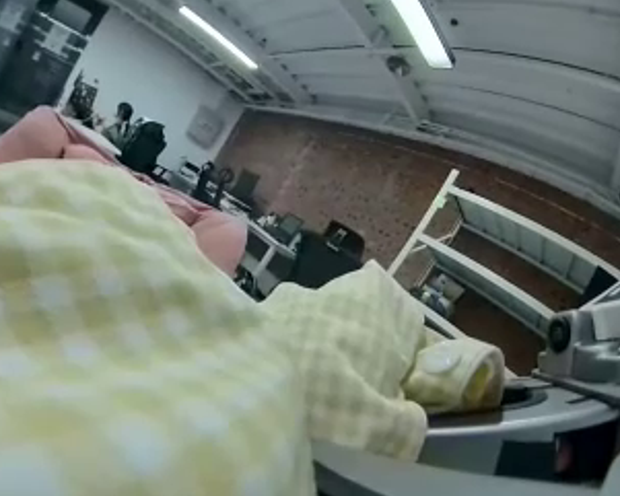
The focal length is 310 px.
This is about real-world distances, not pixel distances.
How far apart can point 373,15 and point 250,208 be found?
108.36 inches

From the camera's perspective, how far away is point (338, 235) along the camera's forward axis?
216.0 centimetres

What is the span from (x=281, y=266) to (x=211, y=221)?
285.7 centimetres

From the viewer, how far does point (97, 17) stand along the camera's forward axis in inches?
137.97

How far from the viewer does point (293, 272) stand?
228.5cm

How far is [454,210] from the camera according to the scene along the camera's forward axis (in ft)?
9.583

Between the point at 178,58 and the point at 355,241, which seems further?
the point at 178,58

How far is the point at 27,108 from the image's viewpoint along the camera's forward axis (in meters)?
3.281

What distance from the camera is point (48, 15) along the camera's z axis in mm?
3004

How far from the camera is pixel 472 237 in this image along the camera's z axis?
2789mm

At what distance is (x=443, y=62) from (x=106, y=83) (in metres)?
4.570

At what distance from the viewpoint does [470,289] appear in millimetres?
2629

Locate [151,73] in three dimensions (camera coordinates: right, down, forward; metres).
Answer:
(-2.337, -2.924, 4.260)

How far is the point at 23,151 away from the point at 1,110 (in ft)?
16.077

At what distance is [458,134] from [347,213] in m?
1.409

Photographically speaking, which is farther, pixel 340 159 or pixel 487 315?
pixel 340 159

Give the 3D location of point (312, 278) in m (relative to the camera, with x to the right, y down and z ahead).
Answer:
(0.018, 0.212, 2.208)

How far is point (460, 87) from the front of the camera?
2795 millimetres

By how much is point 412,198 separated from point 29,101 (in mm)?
5432

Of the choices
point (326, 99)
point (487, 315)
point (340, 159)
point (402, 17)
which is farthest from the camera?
point (326, 99)

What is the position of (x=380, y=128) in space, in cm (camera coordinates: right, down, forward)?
(84.2, -135.8, 367.2)

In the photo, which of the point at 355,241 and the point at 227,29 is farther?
the point at 227,29

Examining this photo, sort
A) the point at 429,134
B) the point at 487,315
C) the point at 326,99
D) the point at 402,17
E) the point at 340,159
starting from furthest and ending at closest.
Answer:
the point at 326,99 → the point at 340,159 → the point at 429,134 → the point at 487,315 → the point at 402,17
